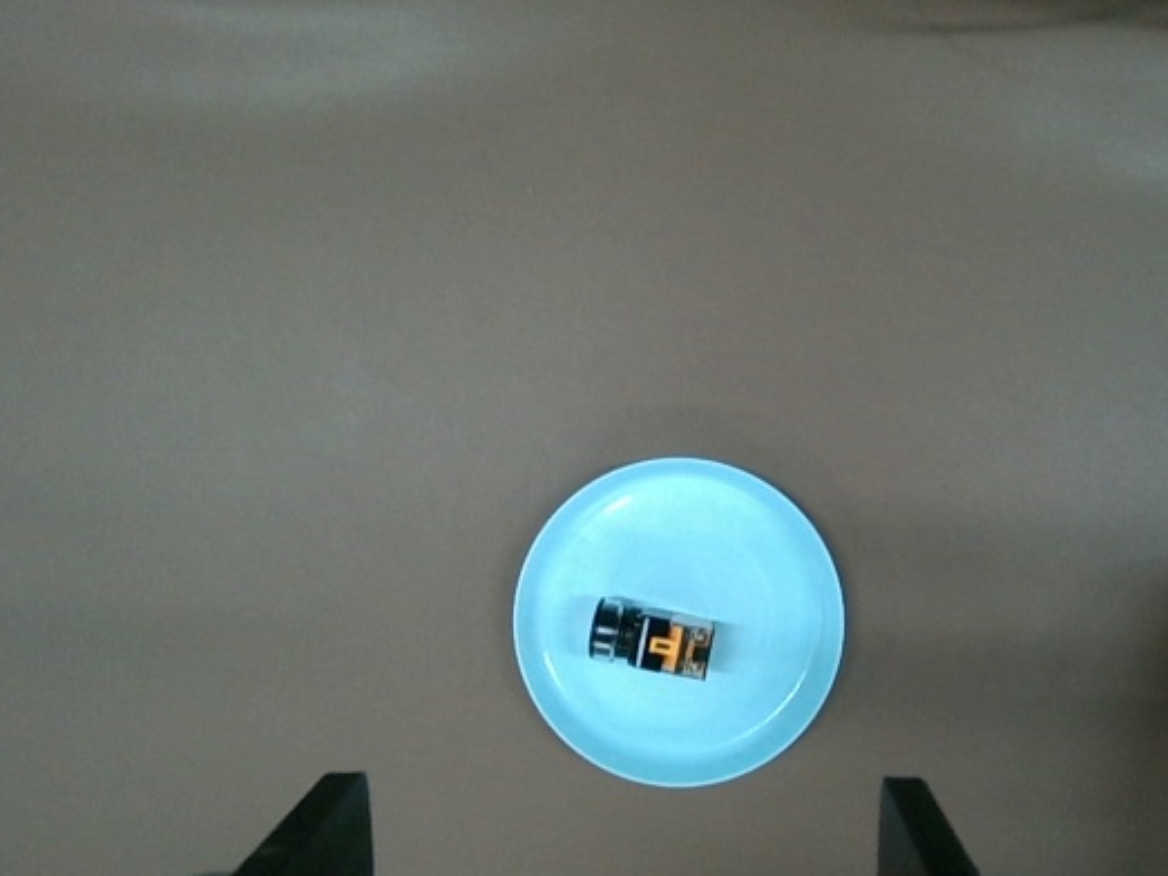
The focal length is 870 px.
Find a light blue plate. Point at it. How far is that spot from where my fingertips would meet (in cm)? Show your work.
Where the fingertips would meet: at (625, 824), depth: about 16.4 cm
Light blue plate: at (675, 532), depth: about 50.0 cm
Ahead = object depth - fingertip depth = 50.0 - 16.4 = 33.6 cm
Right of the fingertips: about 0.8 cm
Down from the fingertips: about -4.1 cm
Distance = sqrt(ahead^2 + right^2 + down^2) = sqrt(33.6^2 + 0.8^2 + (-4.1)^2) = 33.9 cm
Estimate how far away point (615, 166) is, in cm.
50.0
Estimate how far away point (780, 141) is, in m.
0.498
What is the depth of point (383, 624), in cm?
50.8
